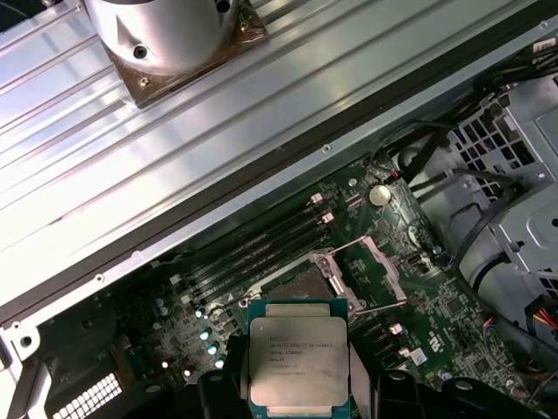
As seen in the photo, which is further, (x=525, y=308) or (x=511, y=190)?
(x=525, y=308)

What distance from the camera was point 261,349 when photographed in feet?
0.489

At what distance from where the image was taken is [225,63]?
0.353 meters

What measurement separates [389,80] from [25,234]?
1.300 feet

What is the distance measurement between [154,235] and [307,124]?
211mm

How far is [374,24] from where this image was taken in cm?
35.2

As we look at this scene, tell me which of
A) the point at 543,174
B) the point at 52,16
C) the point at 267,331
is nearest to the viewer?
the point at 267,331

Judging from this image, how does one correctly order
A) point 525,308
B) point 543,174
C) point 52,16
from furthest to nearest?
point 52,16, point 525,308, point 543,174

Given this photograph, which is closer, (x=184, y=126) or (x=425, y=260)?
(x=425, y=260)

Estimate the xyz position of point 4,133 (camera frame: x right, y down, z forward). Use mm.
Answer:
(-283, -78, 354)

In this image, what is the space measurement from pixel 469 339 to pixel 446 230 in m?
0.103

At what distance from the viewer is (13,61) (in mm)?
362

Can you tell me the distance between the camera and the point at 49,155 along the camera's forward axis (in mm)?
350

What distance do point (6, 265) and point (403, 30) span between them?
46.3 cm

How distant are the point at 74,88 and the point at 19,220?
145 millimetres

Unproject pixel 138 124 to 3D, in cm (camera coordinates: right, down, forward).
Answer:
(-14.2, -8.6, 35.0)

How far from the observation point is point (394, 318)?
0.318 m

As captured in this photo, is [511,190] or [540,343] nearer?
[511,190]

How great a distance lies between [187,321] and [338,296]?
14.3 centimetres

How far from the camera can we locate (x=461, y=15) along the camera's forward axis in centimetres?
34.9

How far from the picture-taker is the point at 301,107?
347mm

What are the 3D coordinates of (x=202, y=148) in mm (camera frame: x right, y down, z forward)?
(-76, -61, 346)

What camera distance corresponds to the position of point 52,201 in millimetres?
346
